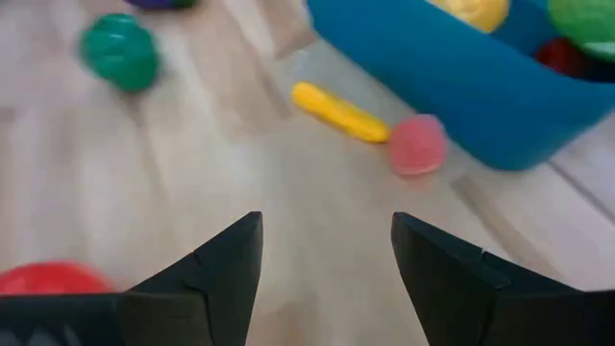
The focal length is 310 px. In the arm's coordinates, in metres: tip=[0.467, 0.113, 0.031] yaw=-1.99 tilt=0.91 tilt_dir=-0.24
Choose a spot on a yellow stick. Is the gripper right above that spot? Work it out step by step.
Yellow stick: at (338, 113)
Going straight down, the gripper lands at: (349, 256)
Offset right in the image ≈ 0.001 m
Offset up in the image ≈ 0.074 m
Image right, in the arm's axes = (cos(yaw), sin(yaw)) = (cos(-1.99), sin(-1.99)) = (-0.407, -0.913)
Image up, in the arm's axes = (-sin(yaw), cos(yaw)) = (0.913, -0.407)
Move = offset right · image right + offset up · image up = 0.001 · (-0.407, -0.913) + 0.074 · (0.913, -0.407) = (0.067, -0.031) m
New position = tip + move = (0.467, 0.113) + (0.067, -0.031) = (0.534, 0.082) m
Distance to move = √(0.067² + (-0.031)²) = 0.074 m
Lined up (within 0.02 m)? 0.074 ≥ 0.02, so no
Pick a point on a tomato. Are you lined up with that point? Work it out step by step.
Tomato: at (48, 279)
Going straight down, the gripper lands at: (349, 256)
Offset right in the image ≈ -0.117 m
Offset up in the image ≈ -0.014 m
Image right, in the arm's axes = (cos(yaw), sin(yaw)) = (cos(-1.99), sin(-1.99)) = (-0.407, -0.913)
Image up, in the arm's axes = (-sin(yaw), cos(yaw)) = (0.913, -0.407)
Move = offset right · image right + offset up · image up = -0.117 · (-0.407, -0.913) + (-0.014) · (0.913, -0.407) = (0.035, 0.113) m
New position = tip + move = (0.467, 0.113) + (0.035, 0.113) = (0.502, 0.226) m
Distance to move = √(0.035² + 0.113²) = 0.118 m
Lined up (within 0.02 m)? 0.118 ≥ 0.02, so no
